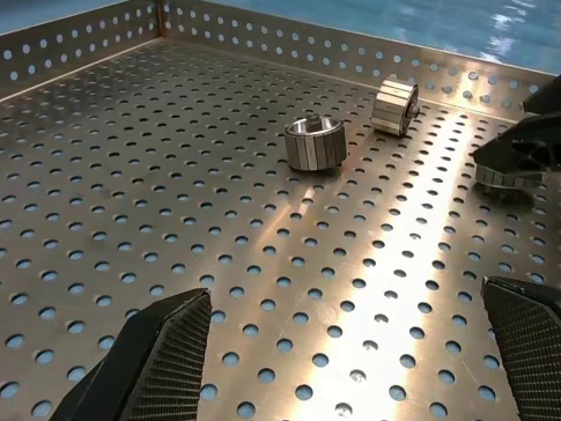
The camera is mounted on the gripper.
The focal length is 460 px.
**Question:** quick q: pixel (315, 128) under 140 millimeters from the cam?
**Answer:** no

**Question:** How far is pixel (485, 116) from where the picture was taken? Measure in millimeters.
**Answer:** 365 millimeters

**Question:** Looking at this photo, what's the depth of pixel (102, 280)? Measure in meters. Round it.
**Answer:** 0.20 meters

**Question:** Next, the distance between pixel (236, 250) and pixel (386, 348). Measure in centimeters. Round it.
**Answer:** 9 centimeters

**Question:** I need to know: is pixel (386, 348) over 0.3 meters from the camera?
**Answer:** no

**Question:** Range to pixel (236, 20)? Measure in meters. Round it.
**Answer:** 0.43 meters

